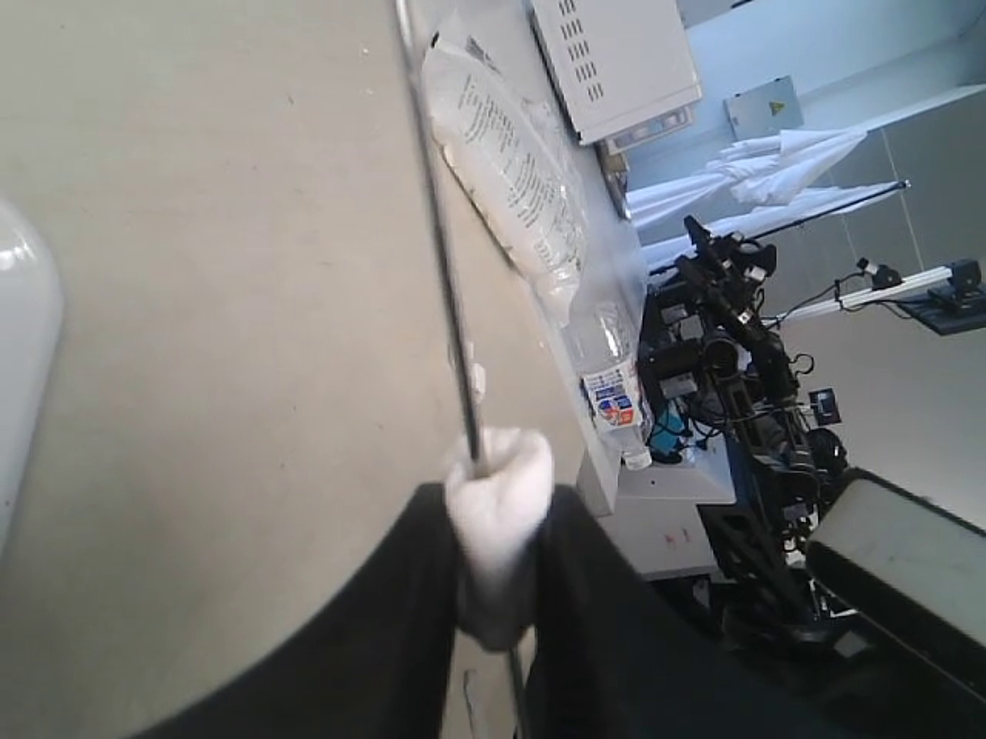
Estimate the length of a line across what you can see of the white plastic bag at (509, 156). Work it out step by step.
Actual size ≈ 25.4 cm
Edges: (436, 43), (580, 267)
Apparent size = √((580 − 436)² + (267 − 43)²) = 266 px
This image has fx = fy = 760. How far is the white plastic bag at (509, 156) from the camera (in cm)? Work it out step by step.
Depth = focal length × actual size ÷ apparent size = 760 × 25.4 ÷ 266 = 72.6 cm
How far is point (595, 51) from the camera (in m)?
1.394
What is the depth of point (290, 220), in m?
0.393
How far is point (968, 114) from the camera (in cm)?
451.5
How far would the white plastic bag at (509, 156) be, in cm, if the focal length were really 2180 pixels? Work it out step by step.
Depth = focal length × actual size ÷ apparent size = 2180 × 25.4 ÷ 266 = 208.2 cm
